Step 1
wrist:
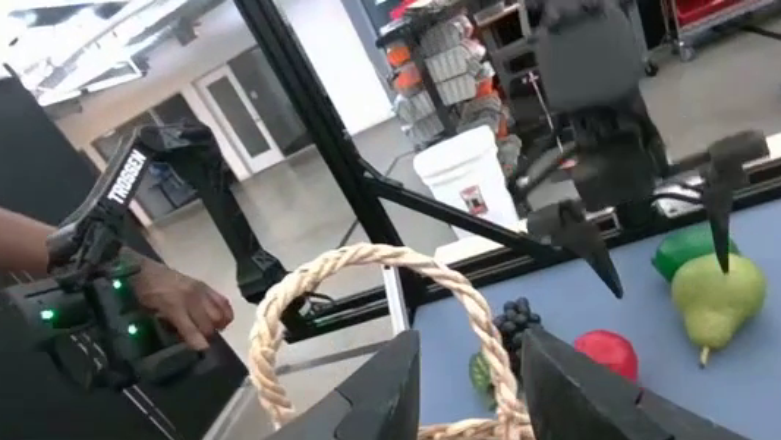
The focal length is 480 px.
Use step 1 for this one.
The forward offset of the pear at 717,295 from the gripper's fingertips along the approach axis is 31 cm.
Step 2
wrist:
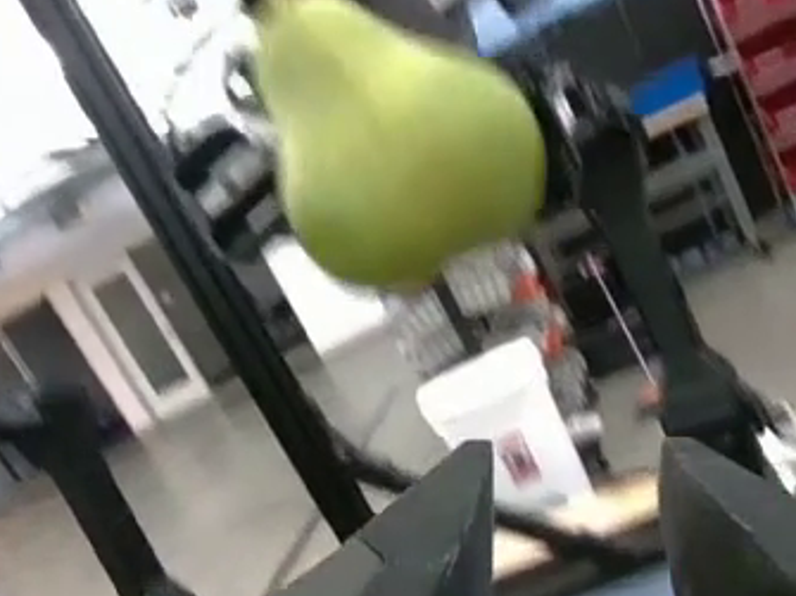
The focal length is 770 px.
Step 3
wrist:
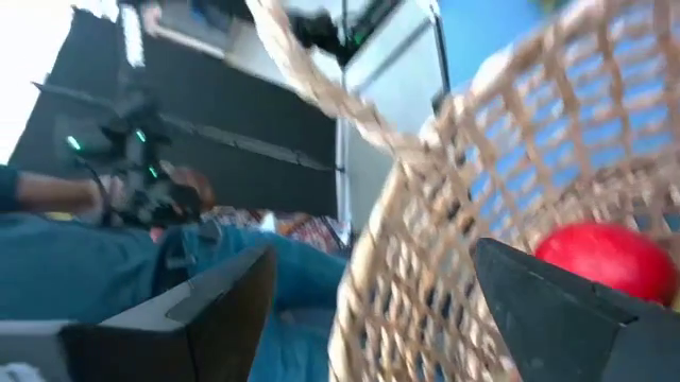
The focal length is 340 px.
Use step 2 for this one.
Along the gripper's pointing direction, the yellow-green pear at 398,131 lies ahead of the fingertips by 11 cm.
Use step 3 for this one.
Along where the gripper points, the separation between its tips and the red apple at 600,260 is 9 cm.
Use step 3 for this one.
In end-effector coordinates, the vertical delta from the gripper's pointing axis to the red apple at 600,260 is 6 cm down.
